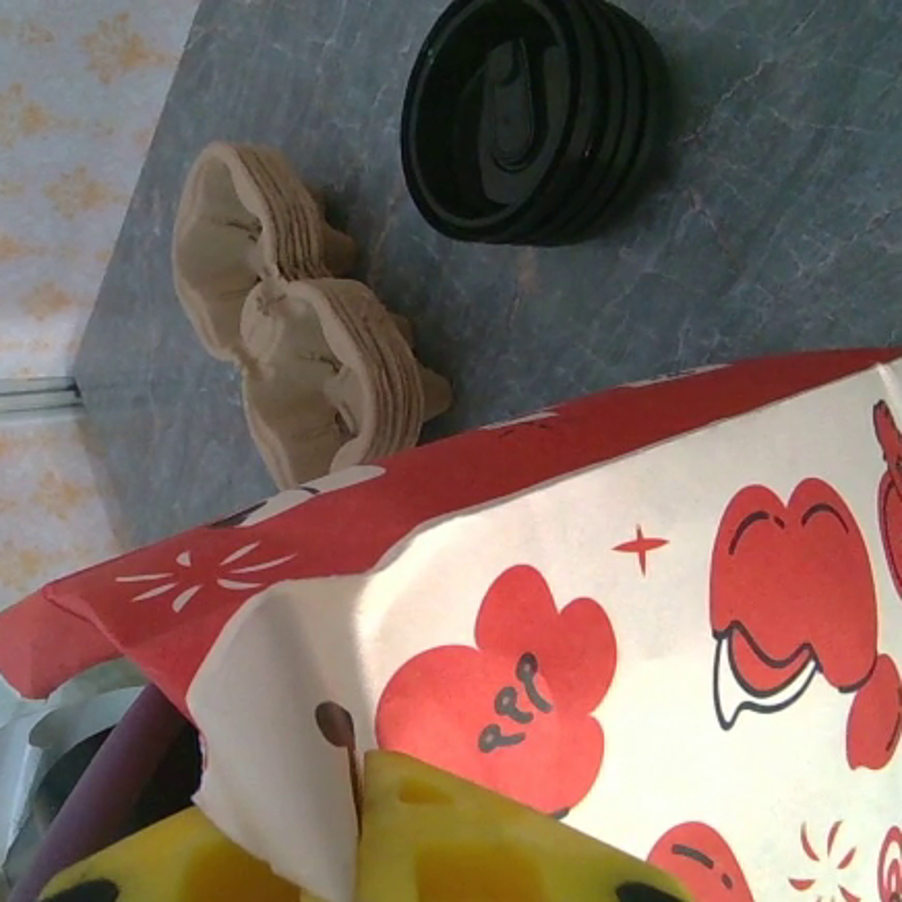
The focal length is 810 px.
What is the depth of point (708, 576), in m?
0.144
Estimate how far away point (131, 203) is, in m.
0.698
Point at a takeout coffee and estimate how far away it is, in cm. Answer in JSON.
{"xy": [530, 94], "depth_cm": 29.1}
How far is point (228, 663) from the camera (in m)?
0.078
